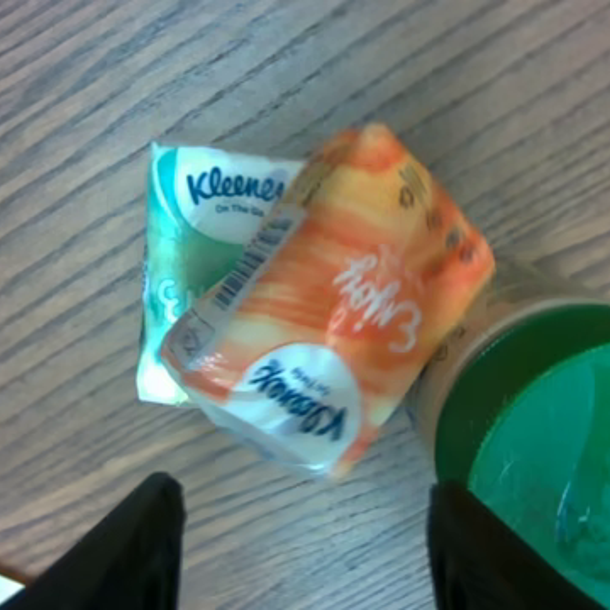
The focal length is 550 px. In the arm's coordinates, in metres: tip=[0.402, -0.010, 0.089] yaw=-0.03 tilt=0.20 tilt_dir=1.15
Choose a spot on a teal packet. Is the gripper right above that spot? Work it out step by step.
Teal packet: pixel (216, 188)
Where the gripper would land: (310, 440)
Offset right in the image ~ -0.023 m
Offset up in the image ~ 0.051 m
Image right, in the arm's axes = (cos(yaw), sin(yaw)) = (cos(-0.03), sin(-0.03)) = (1.000, -0.030)
Image up, in the arm's axes = (-sin(yaw), cos(yaw)) = (0.030, 1.000)
Move = offset right * image right + offset up * image up = -0.023 * (1.000, -0.030) + 0.051 * (0.030, 1.000) = (-0.021, 0.052) m
Goal = tip + move = (0.402, -0.010) + (-0.021, 0.052) = (0.381, 0.042) m
Distance to move = sqrt((-0.021)**2 + 0.052**2) = 0.056 m
Lined up (within 0.02 m)? 0.056 >= 0.02, so no
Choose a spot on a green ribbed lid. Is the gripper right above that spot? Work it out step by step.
Green ribbed lid: pixel (582, 371)
Where the gripper would land: (310, 440)
Offset right in the image ~ 0.057 m
Offset up in the image ~ 0.015 m
Image right, in the arm's axes = (cos(yaw), sin(yaw)) = (cos(-0.03), sin(-0.03)) = (1.000, -0.030)
Image up, in the arm's axes = (-sin(yaw), cos(yaw)) = (0.030, 1.000)
Move = offset right * image right + offset up * image up = 0.057 * (1.000, -0.030) + 0.015 * (0.030, 1.000) = (0.057, 0.013) m
Goal = tip + move = (0.402, -0.010) + (0.057, 0.013) = (0.459, 0.003) m
Distance to move = sqrt(0.057**2 + 0.013**2) = 0.058 m
Lined up (within 0.02 m)? 0.058 >= 0.02, so no
